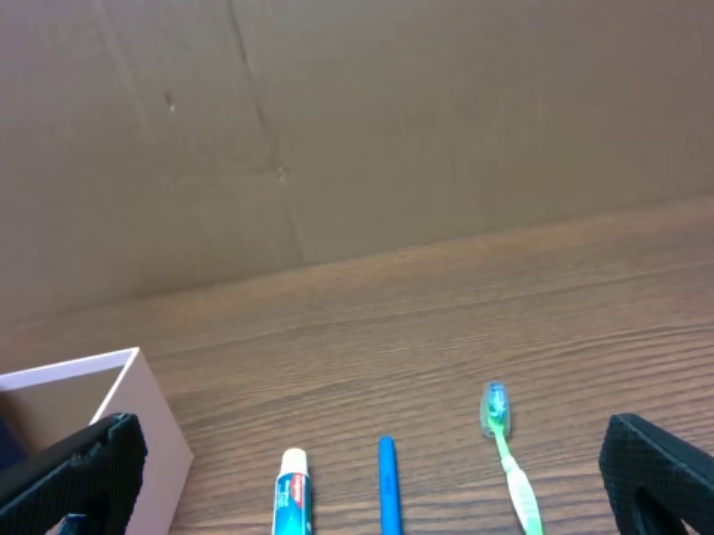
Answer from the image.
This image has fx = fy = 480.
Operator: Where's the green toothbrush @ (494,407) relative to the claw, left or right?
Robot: right
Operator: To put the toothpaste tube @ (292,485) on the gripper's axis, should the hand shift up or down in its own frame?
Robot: down
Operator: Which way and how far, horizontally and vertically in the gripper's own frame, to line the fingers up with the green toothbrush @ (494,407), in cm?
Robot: right 8.5, down 15.1
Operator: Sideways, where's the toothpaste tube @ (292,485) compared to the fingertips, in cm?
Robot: left 4.6
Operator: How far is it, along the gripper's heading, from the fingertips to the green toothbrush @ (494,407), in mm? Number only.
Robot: 184
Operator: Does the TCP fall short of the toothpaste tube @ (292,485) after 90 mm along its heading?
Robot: yes
